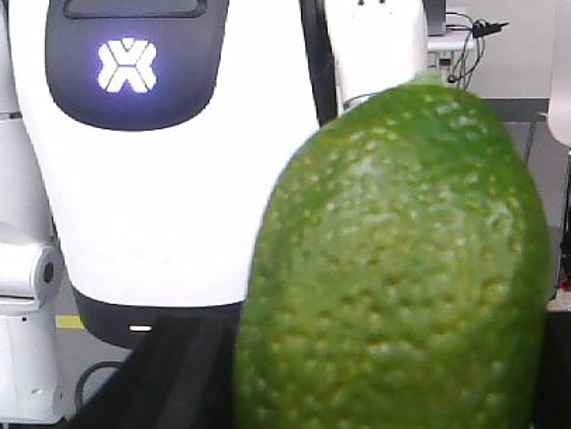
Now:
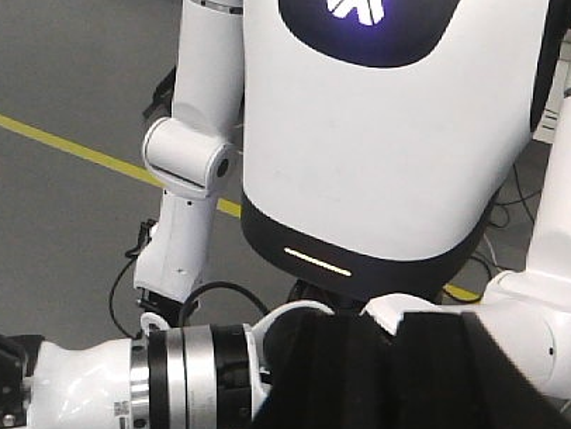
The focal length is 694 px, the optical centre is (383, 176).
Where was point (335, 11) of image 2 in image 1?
[109, 88]
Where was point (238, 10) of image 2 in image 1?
[17, 114]
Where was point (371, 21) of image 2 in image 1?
[146, 88]
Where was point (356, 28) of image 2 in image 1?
[133, 98]
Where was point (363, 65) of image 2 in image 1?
[149, 129]
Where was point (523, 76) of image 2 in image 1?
[302, 101]
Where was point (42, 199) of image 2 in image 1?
out of view
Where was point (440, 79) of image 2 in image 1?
[227, 123]
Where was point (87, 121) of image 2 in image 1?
out of view
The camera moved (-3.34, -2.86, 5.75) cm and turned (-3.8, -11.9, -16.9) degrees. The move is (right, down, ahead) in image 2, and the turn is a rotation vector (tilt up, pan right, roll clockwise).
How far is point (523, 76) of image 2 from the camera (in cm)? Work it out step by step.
Match in image 1: (302, 101)
Lens distortion: small
With the camera's turn undone = (302, 101) rotated by (3.8, 11.9, 16.9) degrees = (477, 55)
Shift in x = 477 - 523 = -46 px
Pixels from centre = 477 - 383 = 94 px
Depth = (focal length * move right - pixels from centre * move ahead) / shift = (694 * (-3.34) - 94 * 5.75) / (-46) = (-2317.96 - 540.5) / (-46) = -2858.46 / (-46) = 62.1 cm
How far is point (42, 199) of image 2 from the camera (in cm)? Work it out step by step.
Match in image 1: out of view, so can't triangulate
Depth by eye ~ 217.7 cm
